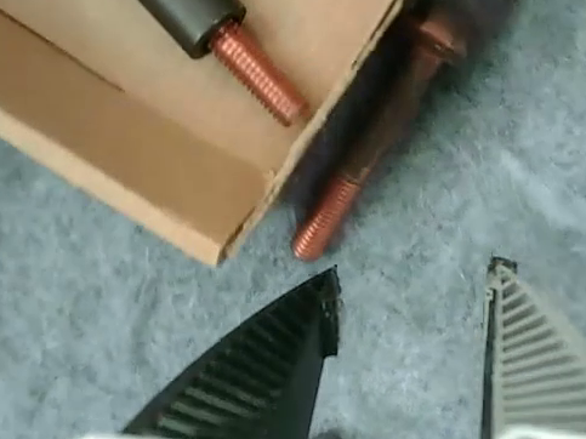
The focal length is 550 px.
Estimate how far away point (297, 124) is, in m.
0.15
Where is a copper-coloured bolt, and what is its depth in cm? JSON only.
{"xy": [438, 39], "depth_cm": 12.4}
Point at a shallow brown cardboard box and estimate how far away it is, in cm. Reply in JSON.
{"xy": [78, 79], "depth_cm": 14.6}
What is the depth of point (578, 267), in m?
0.15
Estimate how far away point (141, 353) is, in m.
0.18
